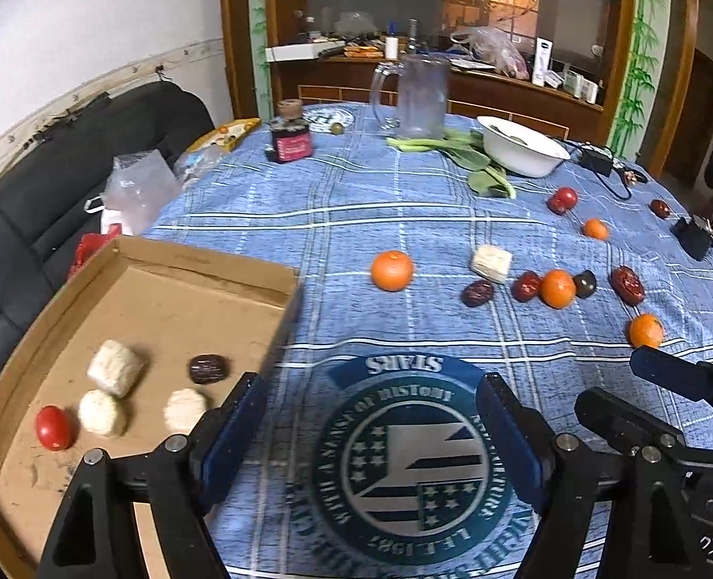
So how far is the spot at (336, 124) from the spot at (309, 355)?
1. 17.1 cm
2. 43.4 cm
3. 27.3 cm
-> 2
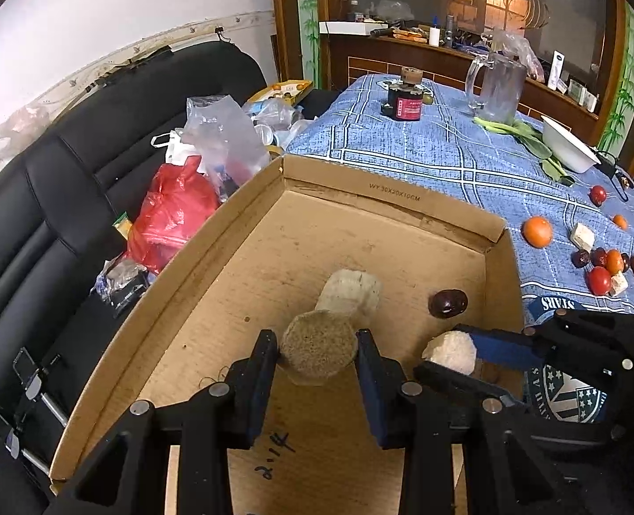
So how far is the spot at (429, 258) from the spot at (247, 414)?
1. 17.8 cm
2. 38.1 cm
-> 1
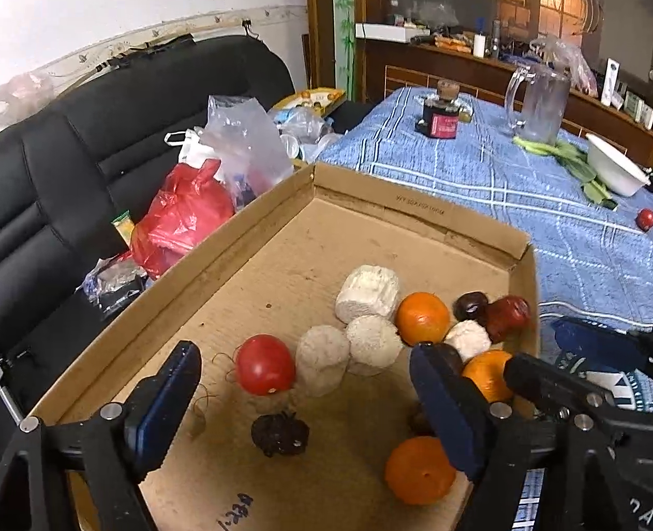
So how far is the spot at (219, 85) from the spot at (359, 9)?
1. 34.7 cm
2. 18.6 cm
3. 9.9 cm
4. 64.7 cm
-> 4
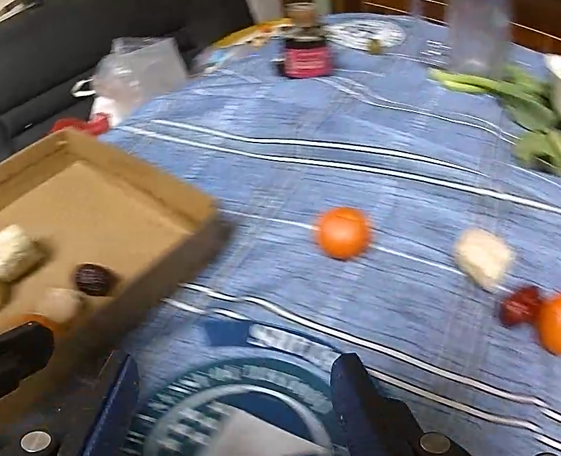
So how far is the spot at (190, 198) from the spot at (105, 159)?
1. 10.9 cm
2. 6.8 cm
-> 1
